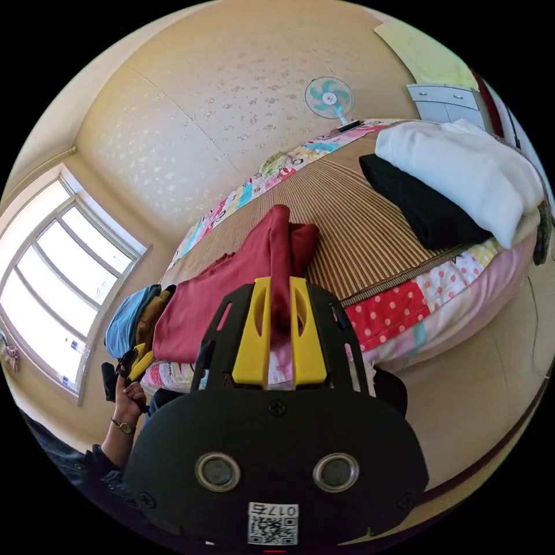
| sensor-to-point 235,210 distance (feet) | 4.1 |
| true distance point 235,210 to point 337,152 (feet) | 2.9 |
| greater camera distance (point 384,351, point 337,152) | point 337,152 |
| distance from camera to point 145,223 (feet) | 6.7 |
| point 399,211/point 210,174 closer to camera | point 399,211 |
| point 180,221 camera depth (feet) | 7.3 |
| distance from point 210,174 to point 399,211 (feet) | 7.4 |
